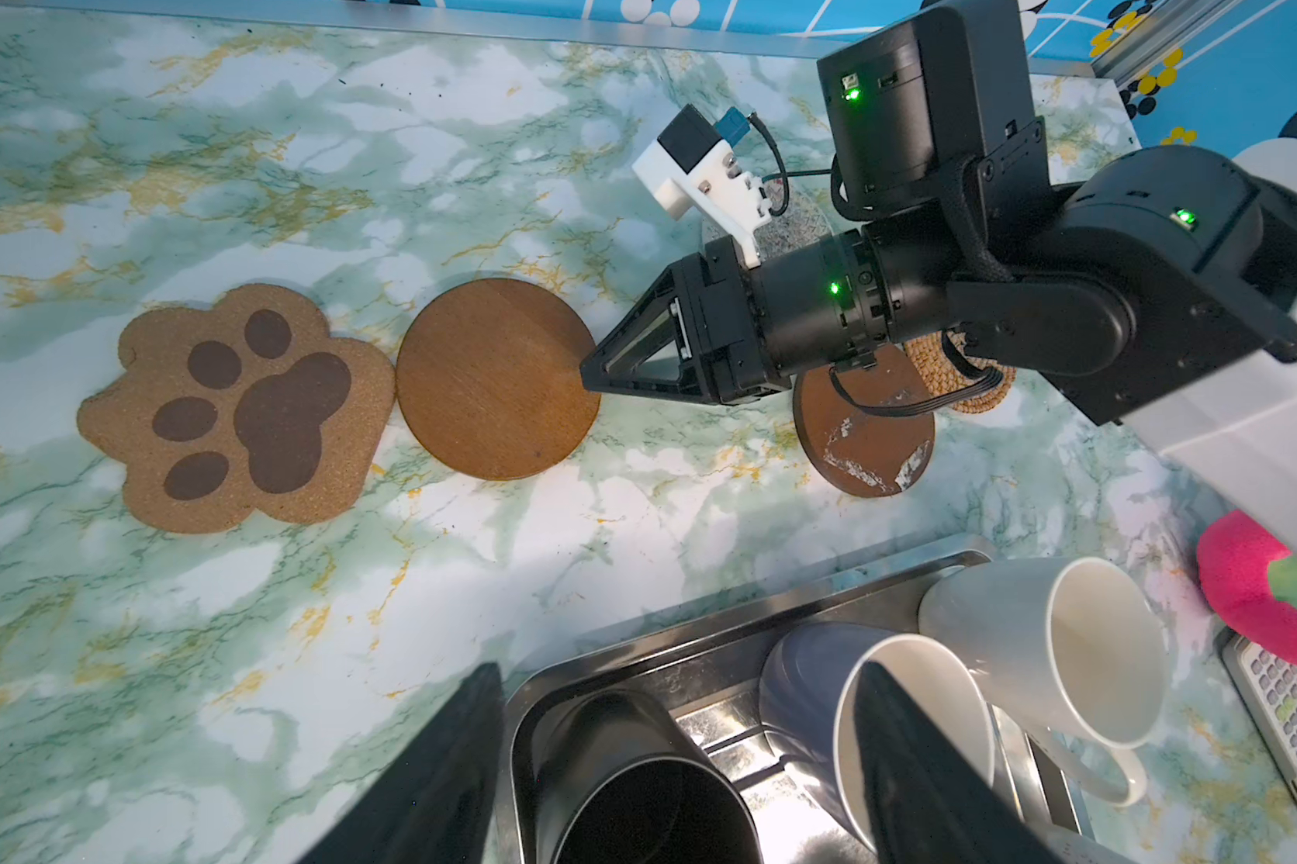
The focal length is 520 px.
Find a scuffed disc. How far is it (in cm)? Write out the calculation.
Position in the image: (497, 402)
Edges: (486, 279), (505, 479)
Size in the image = sqrt((505 - 486)**2 + (479 - 279)**2) = 201 px
Real size ~ 10.9 cm
Depth = focal length * real size / size in the image = 520 * 10.9 / 201 = 28.2 cm
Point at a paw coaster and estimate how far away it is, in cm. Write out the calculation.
Position in the image: (243, 412)
Edges: (226, 294), (246, 515)
Size in the image = sqrt((246 - 226)**2 + (515 - 294)**2) = 222 px
Real size ~ 10.6 cm
Depth = focal length * real size / size in the image = 520 * 10.6 / 222 = 24.8 cm
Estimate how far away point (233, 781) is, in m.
0.23
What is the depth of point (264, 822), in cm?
22.6
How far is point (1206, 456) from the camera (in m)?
0.18
